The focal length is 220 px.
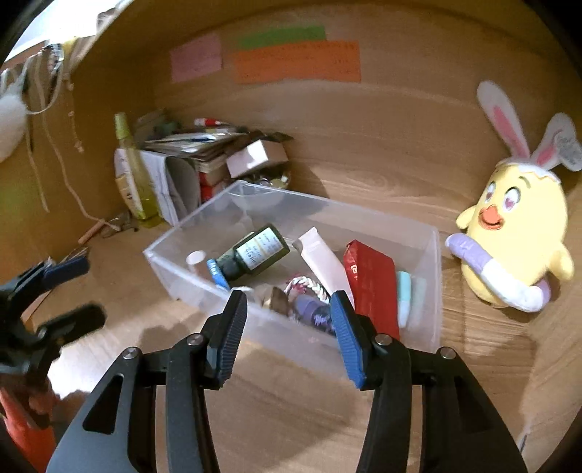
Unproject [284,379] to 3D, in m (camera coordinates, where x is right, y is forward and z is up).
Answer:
(-0.002, 0.170, -0.120)

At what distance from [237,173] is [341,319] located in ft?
0.96

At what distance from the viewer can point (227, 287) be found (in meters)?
0.23

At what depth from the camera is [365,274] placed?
204mm

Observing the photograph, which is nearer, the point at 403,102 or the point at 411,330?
the point at 411,330

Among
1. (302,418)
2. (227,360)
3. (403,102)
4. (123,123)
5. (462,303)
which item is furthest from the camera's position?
(123,123)

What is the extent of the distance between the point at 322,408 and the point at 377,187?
1.010 ft

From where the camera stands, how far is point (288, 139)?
343 millimetres

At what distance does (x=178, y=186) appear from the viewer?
30.7 centimetres

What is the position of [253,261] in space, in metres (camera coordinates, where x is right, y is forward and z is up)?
(-0.035, 0.231, -0.020)

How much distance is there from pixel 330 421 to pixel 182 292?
0.616ft

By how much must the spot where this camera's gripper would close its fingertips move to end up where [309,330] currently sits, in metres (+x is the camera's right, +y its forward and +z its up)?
(0.012, 0.001, -0.018)

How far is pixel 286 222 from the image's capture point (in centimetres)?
29.7

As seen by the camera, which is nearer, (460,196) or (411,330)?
(411,330)

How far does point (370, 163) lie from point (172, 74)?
1.479 feet

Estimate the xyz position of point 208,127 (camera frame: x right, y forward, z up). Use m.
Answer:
(-0.144, 0.360, 0.210)

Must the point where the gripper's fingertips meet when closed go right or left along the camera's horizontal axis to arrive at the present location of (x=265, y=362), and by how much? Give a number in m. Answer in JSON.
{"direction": "left", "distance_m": 0.021}

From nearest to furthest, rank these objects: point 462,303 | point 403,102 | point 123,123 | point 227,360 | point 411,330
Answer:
1. point 227,360
2. point 411,330
3. point 462,303
4. point 403,102
5. point 123,123

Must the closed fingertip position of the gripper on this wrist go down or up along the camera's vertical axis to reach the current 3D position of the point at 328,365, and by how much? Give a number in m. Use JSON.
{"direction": "down", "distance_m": 0.060}

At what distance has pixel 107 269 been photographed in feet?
0.92

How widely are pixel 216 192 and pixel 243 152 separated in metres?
0.08

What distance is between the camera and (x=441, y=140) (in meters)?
0.23

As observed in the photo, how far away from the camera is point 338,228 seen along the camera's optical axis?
0.863 ft

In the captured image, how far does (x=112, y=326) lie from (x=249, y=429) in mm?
207

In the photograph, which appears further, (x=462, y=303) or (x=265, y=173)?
(x=265, y=173)

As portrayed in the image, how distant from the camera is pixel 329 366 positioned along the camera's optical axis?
156 millimetres

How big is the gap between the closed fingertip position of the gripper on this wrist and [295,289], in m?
0.10
